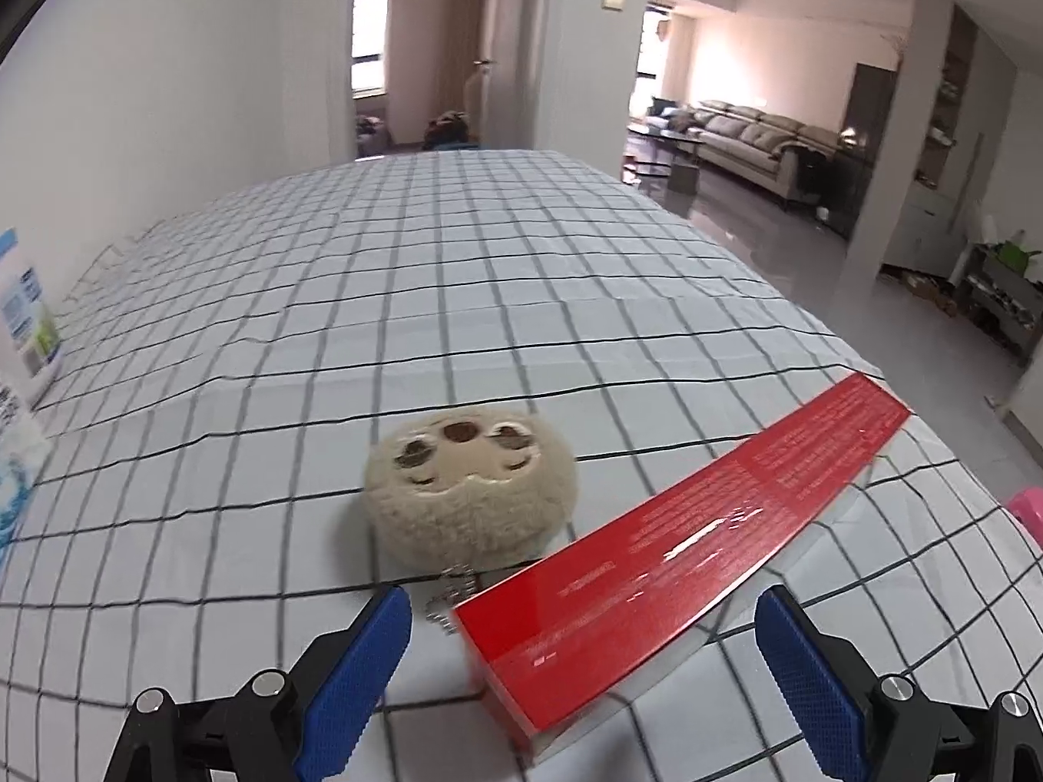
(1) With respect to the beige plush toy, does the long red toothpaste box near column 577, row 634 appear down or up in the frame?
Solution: down
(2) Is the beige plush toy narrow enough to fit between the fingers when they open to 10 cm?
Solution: yes
